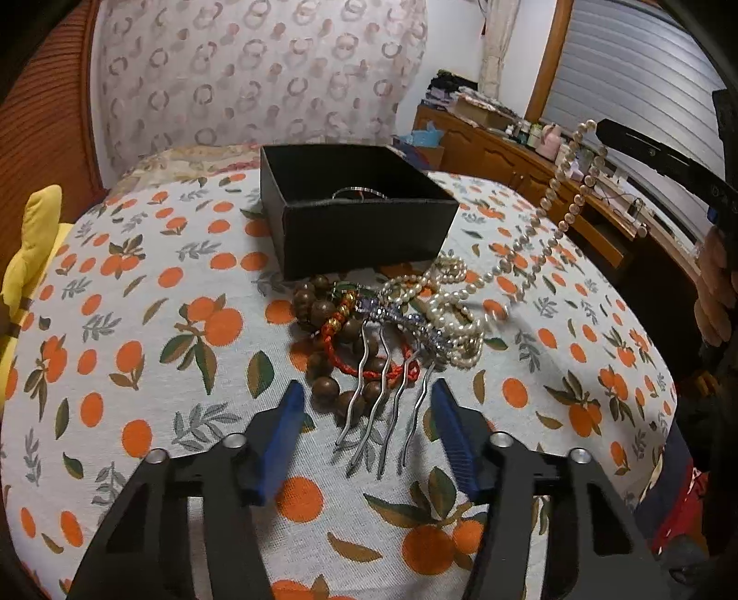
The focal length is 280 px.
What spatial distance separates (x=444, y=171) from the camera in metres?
1.747

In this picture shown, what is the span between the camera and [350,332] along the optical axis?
14.2cm

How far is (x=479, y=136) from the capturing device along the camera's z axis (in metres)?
1.418

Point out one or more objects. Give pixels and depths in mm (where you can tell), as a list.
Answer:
- orange-print bedspread [138, 323]: 138 mm
- pearl necklace [546, 204]
- silver hair comb [381, 399]: 136 mm
- red cord bracelet [371, 376]
- black box [360, 207]: 161 mm

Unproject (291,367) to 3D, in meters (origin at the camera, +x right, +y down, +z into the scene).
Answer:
(-0.041, 0.028, 0.145)

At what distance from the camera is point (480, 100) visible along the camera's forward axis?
4.280 ft

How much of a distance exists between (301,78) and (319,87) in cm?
14.6

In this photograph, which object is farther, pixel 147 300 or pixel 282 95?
pixel 282 95

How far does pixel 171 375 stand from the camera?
0.408 feet

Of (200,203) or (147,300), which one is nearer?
(147,300)

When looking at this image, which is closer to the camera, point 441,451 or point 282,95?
point 441,451

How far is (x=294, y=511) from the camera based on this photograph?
98mm

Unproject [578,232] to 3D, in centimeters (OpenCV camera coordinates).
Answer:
(105.5, -41.4, 110.2)

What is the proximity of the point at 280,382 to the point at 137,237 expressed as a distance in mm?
203

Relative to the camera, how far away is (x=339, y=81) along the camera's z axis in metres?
1.479

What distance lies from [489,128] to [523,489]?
192.3cm

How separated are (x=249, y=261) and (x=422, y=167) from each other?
125.5cm

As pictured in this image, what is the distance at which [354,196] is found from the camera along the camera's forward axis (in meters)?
0.273
